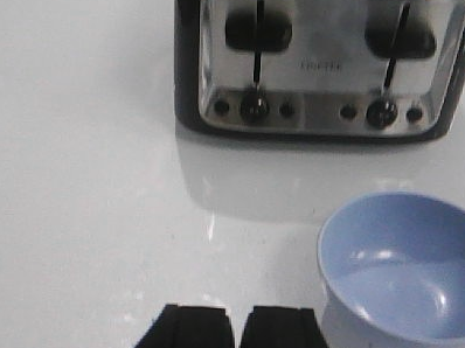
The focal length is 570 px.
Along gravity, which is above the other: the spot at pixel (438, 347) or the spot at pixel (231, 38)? The spot at pixel (231, 38)
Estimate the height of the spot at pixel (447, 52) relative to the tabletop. 4.2 inches
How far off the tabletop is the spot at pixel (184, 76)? 2.8 inches
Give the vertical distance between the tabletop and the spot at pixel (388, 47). 4.5 inches
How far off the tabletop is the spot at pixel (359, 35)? 4.7 inches
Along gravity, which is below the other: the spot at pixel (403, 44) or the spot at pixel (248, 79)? The spot at pixel (248, 79)
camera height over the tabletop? 14.1 inches
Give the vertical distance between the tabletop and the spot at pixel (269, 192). 0.0 inches
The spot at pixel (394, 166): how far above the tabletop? 0.0 inches
